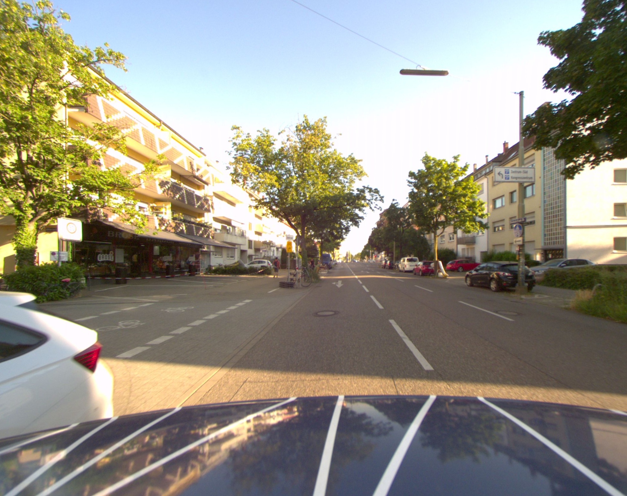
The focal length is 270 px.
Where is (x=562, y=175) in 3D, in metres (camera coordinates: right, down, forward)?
(7.52, -2.18, 7.53)

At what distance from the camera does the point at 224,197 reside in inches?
1323

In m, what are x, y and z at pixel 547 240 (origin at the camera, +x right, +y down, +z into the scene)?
(20.81, -0.67, 22.03)

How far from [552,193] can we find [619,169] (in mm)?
4639

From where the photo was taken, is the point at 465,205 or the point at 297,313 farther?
the point at 465,205

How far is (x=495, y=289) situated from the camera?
39.2 ft

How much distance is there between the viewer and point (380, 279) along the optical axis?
19.2 metres

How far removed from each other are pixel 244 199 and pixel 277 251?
24927 mm

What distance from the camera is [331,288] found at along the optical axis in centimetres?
1566

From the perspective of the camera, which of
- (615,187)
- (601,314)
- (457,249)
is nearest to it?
(601,314)

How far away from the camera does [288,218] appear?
1907 cm

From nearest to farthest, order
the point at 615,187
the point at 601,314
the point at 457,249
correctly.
the point at 601,314
the point at 615,187
the point at 457,249

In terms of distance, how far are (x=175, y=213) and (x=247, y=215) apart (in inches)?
690

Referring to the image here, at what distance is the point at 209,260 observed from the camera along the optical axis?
29981mm

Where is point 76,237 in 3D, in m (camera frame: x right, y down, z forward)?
(-10.22, -0.39, 13.05)

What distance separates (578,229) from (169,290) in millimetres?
29357

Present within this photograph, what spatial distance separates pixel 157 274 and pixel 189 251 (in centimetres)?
595

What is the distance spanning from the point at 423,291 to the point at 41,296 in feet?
50.6

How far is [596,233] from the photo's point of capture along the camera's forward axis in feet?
63.8

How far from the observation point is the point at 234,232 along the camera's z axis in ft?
120

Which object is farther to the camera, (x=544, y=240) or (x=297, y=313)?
(x=544, y=240)

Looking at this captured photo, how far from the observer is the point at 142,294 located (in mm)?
13497
